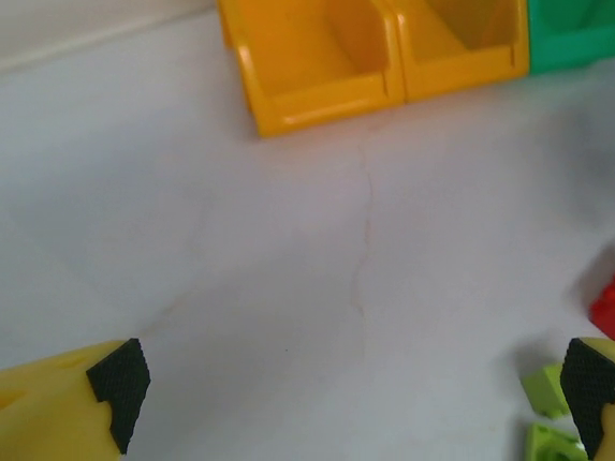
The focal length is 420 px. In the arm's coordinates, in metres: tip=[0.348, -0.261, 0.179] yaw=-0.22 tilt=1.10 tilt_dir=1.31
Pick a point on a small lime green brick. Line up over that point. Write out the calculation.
Small lime green brick: at (542, 385)
Going straight down, the gripper lands at: (330, 451)
Gap right in the picture: about 0.115 m
Gap up in the picture: about 0.029 m
Picture right, in the arm's axes = (cos(yaw), sin(yaw)) = (cos(-0.22), sin(-0.22)) = (0.976, -0.218)
Picture up, in the arm's axes = (-sin(yaw), cos(yaw)) = (0.218, 0.976)
Move = gap right * picture right + gap up * picture up = 0.115 * (0.976, -0.218) + 0.029 * (0.218, 0.976) = (0.119, 0.003) m
Goal = tip + move = (0.348, -0.261) + (0.119, 0.003) = (0.467, -0.258) m
Distance to move = sqrt(0.119^2 + 0.003^2) = 0.119 m
Lined up already (within 0.02 m)? 0.119 >= 0.02, so no
